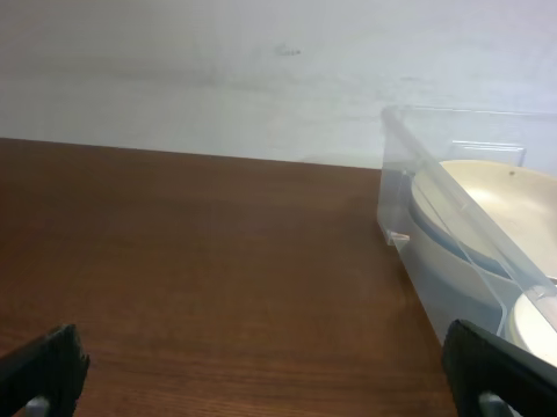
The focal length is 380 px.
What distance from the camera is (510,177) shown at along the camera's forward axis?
44.4 centimetres

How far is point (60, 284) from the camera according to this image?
0.346 metres

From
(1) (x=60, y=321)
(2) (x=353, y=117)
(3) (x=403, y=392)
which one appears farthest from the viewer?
(2) (x=353, y=117)

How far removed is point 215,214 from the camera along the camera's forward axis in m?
0.469

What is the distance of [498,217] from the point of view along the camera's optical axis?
0.436 metres

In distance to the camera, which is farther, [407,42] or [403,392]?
[407,42]

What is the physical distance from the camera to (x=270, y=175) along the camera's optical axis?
578mm

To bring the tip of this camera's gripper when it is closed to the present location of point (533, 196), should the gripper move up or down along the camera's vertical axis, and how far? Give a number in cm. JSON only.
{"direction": "up", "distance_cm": 4.8}

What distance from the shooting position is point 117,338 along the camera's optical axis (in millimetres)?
299

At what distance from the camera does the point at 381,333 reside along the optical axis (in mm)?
322

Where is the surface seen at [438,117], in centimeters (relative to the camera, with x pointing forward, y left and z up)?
(44.7, -18.8, 10.7)

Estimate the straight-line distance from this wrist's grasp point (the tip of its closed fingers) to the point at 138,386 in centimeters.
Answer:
21.6

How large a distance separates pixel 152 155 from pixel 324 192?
0.289 metres

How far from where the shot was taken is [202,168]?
58.5 centimetres

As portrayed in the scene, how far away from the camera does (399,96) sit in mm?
564

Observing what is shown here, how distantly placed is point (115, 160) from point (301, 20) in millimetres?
352

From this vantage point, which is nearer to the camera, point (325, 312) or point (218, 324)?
point (218, 324)

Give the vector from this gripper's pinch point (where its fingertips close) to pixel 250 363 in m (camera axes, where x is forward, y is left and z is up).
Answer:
(0.193, 0.018, -0.085)

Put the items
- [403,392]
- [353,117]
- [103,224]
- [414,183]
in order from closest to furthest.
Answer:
[403,392] → [414,183] → [103,224] → [353,117]

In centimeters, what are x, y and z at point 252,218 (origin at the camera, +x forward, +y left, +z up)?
(46.9, 3.3, -1.2)

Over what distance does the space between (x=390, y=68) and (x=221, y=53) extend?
0.812 feet

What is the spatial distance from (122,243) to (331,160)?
0.355 m

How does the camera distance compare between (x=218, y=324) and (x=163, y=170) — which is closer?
(x=218, y=324)

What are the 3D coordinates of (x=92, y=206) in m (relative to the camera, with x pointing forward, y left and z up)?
(0.467, 0.235, 0.002)

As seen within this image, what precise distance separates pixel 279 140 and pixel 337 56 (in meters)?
0.154

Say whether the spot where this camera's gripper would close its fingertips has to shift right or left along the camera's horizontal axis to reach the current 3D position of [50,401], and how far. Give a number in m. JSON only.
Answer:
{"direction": "left", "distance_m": 0.046}

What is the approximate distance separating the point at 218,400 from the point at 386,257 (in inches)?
9.30
